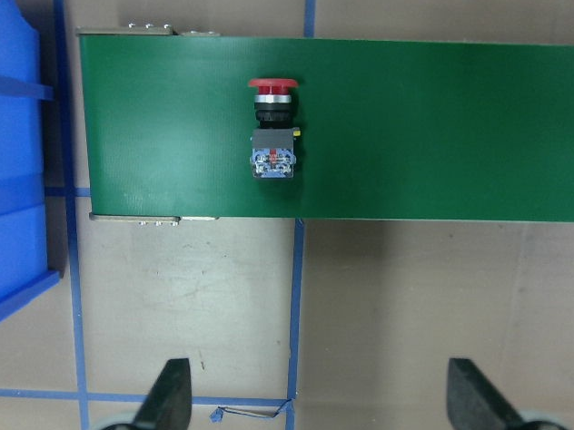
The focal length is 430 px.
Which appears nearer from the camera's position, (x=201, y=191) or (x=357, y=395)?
(x=201, y=191)

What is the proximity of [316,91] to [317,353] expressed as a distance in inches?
11.57

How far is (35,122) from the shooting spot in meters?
0.417

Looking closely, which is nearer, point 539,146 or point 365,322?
point 539,146

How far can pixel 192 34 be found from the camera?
0.358 metres

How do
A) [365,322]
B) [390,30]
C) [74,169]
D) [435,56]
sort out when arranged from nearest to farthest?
[435,56] → [390,30] → [74,169] → [365,322]

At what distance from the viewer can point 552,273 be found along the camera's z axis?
460 millimetres

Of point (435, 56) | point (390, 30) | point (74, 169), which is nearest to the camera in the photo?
point (435, 56)

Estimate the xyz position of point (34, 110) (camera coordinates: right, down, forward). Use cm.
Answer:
(-24.4, -10.1, 41.2)

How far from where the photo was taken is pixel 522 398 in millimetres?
498

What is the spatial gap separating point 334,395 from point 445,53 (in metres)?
0.387

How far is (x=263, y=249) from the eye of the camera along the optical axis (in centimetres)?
46.1

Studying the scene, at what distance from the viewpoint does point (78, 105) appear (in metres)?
0.428

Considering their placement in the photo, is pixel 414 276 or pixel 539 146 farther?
pixel 414 276

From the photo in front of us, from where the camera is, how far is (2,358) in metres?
0.497

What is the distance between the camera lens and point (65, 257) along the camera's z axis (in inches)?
18.37

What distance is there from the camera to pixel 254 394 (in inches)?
19.75

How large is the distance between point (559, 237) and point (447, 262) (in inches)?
4.82

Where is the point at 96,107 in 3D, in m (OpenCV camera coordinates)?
(-0.162, -0.092, 0.365)

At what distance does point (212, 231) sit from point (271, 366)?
17.4 cm

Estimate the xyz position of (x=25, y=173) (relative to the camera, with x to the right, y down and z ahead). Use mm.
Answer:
(-250, -40, 410)

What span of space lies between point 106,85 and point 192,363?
1.030 feet

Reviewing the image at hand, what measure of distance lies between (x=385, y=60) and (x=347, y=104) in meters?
0.049
